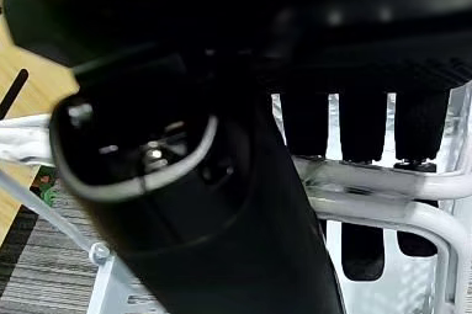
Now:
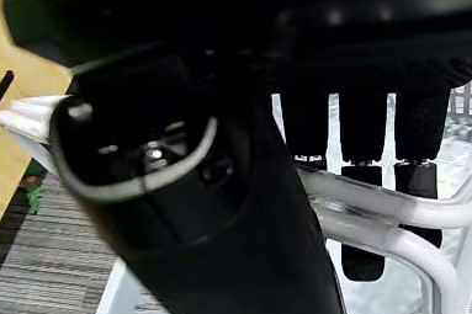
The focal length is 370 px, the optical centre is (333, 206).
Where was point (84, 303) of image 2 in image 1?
hidden
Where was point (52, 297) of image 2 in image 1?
[64, 298]
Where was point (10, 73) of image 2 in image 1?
[22, 71]
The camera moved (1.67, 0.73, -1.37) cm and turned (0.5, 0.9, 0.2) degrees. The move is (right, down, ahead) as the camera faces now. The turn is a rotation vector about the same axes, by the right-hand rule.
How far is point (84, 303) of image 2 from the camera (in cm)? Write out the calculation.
Match in image 1: hidden, so can't triangulate
Depth by eye ≈ 64.8 cm
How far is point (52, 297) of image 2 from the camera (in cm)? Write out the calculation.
Match in image 1: (64, 298)
Lens distortion: small
Corrected for the turn = (64, 298) rotated by (-0.5, -0.9, -0.2) degrees = (55, 303)
Parallax in y = 303 - 297 = 6 px, too small to triangulate
Depth by eye ≈ 65.5 cm
